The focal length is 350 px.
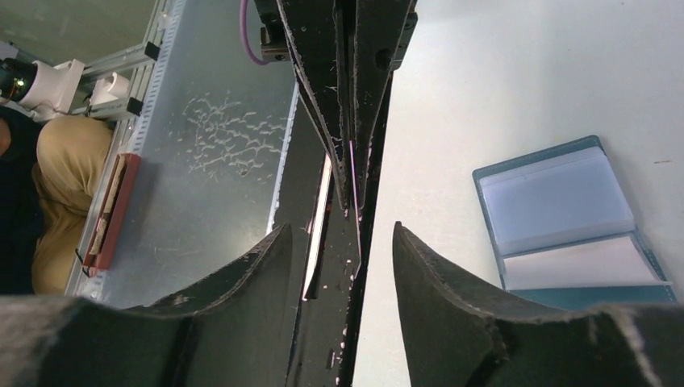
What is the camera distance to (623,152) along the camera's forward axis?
279 millimetres

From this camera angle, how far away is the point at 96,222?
558 mm

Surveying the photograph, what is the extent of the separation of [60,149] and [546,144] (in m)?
0.859

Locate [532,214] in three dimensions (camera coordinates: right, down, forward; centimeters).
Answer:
(15.6, 1.8, 28.7)

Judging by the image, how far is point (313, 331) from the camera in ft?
1.197

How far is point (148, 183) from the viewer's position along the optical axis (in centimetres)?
58.3

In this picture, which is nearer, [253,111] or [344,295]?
[344,295]

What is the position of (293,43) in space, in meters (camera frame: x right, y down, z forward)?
(-0.020, -0.057, 0.131)

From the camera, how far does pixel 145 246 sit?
1.775 ft

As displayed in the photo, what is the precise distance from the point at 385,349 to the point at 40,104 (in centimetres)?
91.2

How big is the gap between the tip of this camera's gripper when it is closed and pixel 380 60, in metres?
0.073

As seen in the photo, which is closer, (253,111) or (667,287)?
(667,287)

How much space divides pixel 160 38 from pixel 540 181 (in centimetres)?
75.0

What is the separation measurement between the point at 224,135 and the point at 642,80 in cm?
48.8

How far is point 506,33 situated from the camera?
13.99 inches

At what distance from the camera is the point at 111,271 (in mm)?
565

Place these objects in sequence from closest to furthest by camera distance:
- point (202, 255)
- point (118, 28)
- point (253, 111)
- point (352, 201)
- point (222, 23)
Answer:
point (352, 201)
point (202, 255)
point (253, 111)
point (222, 23)
point (118, 28)

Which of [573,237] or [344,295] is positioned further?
[344,295]

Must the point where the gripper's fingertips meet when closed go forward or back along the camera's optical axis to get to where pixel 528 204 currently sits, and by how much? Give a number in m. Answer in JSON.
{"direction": "forward", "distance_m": 0.142}

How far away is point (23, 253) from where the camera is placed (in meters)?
0.795

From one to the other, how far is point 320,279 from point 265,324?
0.287m

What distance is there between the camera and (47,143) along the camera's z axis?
705 mm

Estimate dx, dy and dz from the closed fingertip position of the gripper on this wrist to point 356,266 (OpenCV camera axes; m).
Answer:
(0.014, 0.059, 0.214)

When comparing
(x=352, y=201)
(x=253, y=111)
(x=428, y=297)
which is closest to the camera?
(x=428, y=297)

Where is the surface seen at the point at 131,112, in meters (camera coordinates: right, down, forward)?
(-0.404, -0.154, 0.653)

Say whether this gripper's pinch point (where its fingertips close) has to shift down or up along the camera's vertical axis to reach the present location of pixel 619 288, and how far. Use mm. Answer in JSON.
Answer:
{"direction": "down", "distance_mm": 49}
